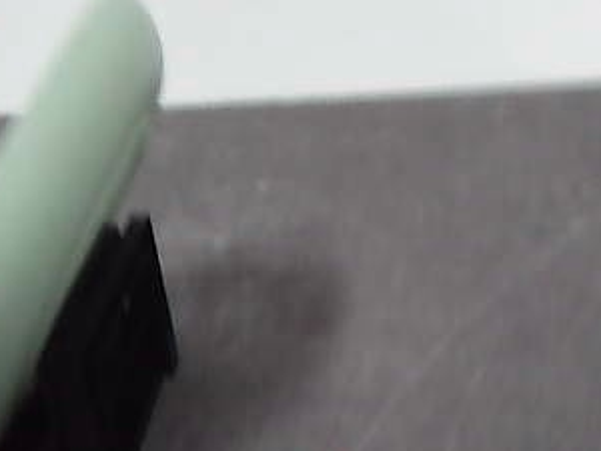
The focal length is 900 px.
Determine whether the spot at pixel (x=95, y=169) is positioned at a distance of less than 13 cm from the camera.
no
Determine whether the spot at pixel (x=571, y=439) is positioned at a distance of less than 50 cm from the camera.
yes
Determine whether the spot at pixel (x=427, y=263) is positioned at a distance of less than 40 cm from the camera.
no
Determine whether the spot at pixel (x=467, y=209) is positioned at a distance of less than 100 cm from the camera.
yes
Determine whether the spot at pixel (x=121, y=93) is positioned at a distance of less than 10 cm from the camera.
no
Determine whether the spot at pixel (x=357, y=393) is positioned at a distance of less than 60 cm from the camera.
yes
